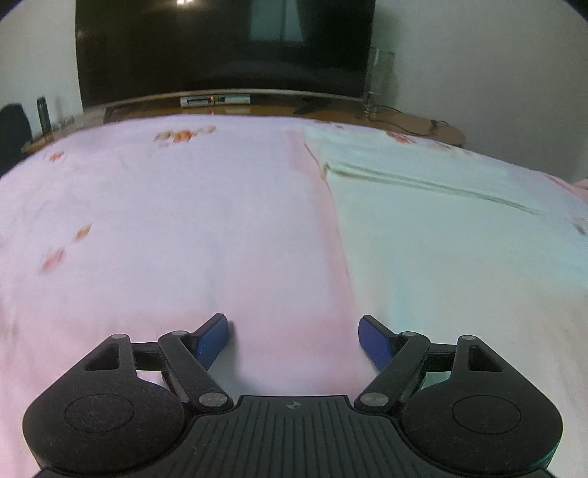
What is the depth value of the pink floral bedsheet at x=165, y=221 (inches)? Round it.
Approximately 8 in.
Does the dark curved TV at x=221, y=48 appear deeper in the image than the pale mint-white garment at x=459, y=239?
Yes.
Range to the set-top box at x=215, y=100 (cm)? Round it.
Approximately 83 cm.
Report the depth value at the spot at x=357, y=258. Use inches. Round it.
Approximately 7 in.
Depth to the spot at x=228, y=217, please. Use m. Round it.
Approximately 0.20 m.
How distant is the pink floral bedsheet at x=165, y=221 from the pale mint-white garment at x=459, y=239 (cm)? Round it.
Approximately 23 cm.
